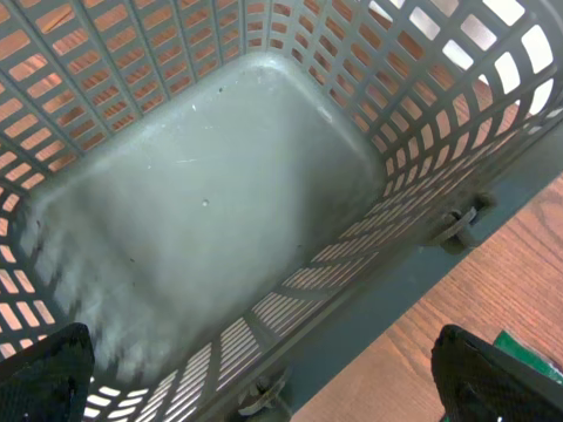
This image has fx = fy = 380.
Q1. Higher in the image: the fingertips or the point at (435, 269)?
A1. the point at (435, 269)

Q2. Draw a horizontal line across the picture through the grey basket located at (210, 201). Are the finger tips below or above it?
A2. below

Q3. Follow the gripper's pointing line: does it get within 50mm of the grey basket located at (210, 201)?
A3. no

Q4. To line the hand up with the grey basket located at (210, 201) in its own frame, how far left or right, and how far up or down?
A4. left by 51mm / down by 94mm

